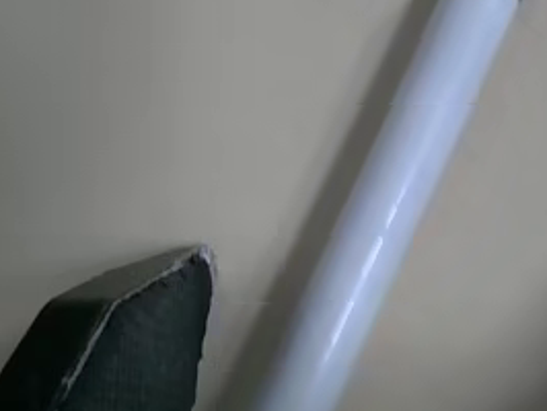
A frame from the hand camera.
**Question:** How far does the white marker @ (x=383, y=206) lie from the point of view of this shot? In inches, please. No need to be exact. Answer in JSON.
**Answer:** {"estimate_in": 4}

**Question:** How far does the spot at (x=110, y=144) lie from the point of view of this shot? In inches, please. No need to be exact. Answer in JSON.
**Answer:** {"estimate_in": 4}

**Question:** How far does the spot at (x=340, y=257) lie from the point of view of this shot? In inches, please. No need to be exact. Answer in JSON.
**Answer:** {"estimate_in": 4}

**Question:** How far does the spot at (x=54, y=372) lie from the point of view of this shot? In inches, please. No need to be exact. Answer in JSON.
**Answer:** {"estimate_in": 3}

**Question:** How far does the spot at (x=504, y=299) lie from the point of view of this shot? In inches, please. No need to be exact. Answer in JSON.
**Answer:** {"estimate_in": 4}

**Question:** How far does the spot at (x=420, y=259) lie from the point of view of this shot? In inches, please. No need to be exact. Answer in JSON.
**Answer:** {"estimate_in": 4}

